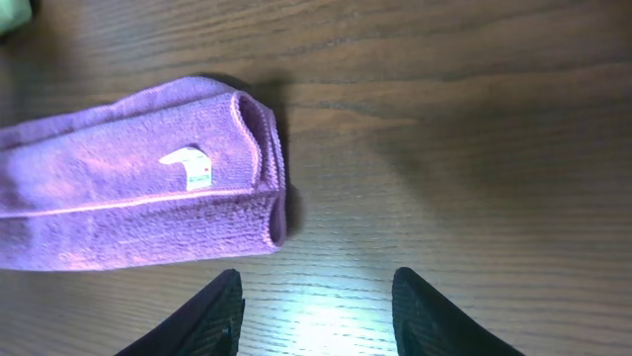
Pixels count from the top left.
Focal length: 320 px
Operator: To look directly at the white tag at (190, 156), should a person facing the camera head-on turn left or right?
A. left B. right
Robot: B
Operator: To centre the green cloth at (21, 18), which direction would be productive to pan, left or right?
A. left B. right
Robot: A
